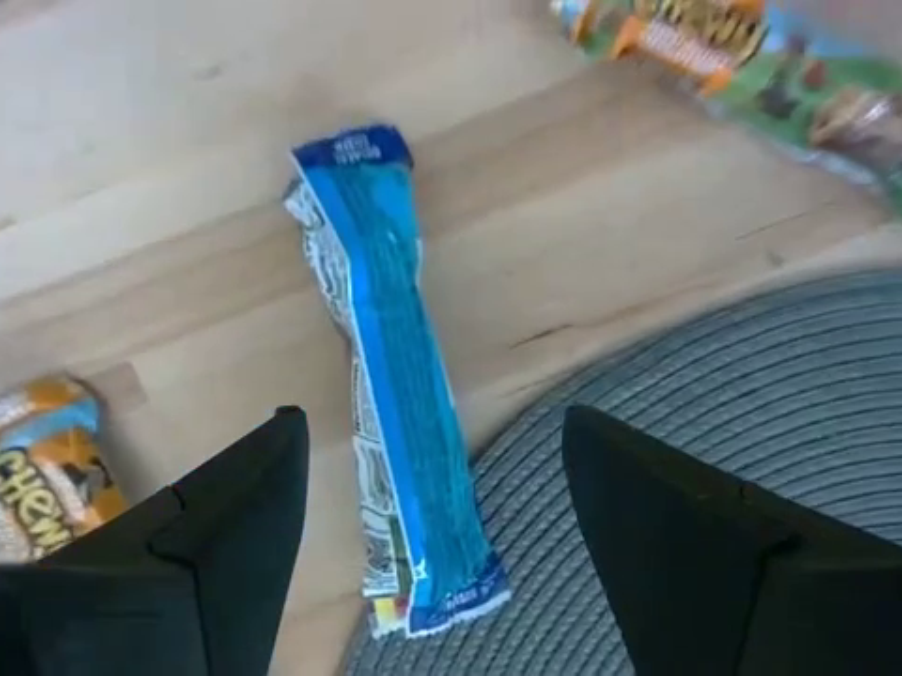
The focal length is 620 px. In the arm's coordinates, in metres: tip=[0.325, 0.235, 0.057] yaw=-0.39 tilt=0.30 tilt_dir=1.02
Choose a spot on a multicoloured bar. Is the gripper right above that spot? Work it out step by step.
Multicoloured bar: at (773, 55)
Going straight down, the gripper lands at: (429, 397)
Offset right in the picture ≈ 0.083 m
Offset up in the picture ≈ 0.083 m
Picture right, in the arm's axes = (cos(yaw), sin(yaw)) = (cos(-0.39), sin(-0.39)) = (0.925, -0.380)
Picture up, in the arm's axes = (-sin(yaw), cos(yaw)) = (0.380, 0.925)
Move = offset right × picture right + offset up × picture up = 0.083 × (0.925, -0.380) + 0.083 × (0.380, 0.925) = (0.108, 0.045) m
Target = tip + move = (0.325, 0.235) + (0.108, 0.045) = (0.433, 0.280) m
Length of the move = √(0.108² + 0.045²) = 0.117 m
Lined up (within 0.02 m)? 0.117 ≥ 0.02, so no
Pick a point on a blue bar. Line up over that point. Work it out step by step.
Blue bar: at (395, 460)
Going straight down, the gripper lands at: (429, 397)
Offset right in the picture ≈ -0.009 m
Offset up in the picture ≈ -0.015 m
Picture right, in the arm's axes = (cos(yaw), sin(yaw)) = (cos(-0.39), sin(-0.39)) = (0.925, -0.380)
Picture up, in the arm's axes = (-sin(yaw), cos(yaw)) = (0.380, 0.925)
Move = offset right × picture right + offset up × picture up = -0.009 × (0.925, -0.380) + (-0.015) × (0.380, 0.925) = (-0.014, -0.010) m
Target = tip + move = (0.325, 0.235) + (-0.014, -0.010) = (0.311, 0.225) m
Length of the move = √((-0.014)² + (-0.010)²) = 0.017 m
Lined up already (within 0.02 m)? 0.017 < 0.02, so yes
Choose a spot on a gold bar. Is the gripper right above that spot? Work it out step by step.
Gold bar: at (32, 460)
Going straight down, the gripper lands at: (429, 397)
Offset right in the picture ≈ -0.098 m
Offset up in the picture ≈ -0.015 m
Picture right, in the arm's axes = (cos(yaw), sin(yaw)) = (cos(-0.39), sin(-0.39)) = (0.925, -0.380)
Picture up, in the arm's axes = (-sin(yaw), cos(yaw)) = (0.380, 0.925)
Move = offset right × picture right + offset up × picture up = -0.098 × (0.925, -0.380) + (-0.015) × (0.380, 0.925) = (-0.096, 0.023) m
Target = tip + move = (0.325, 0.235) + (-0.096, 0.023) = (0.229, 0.258) m
Length of the move = √((-0.096)² + 0.023²) = 0.099 m
Lined up (within 0.02 m)? 0.099 ≥ 0.02, so no
